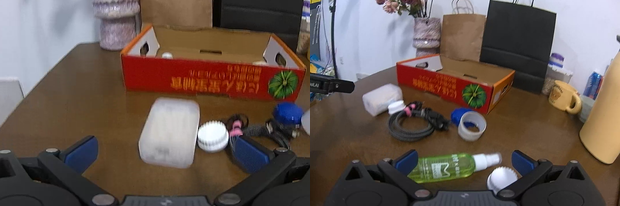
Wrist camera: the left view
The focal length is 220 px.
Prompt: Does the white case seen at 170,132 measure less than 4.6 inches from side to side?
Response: Yes

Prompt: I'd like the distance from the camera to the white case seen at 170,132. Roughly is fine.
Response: About 10 inches

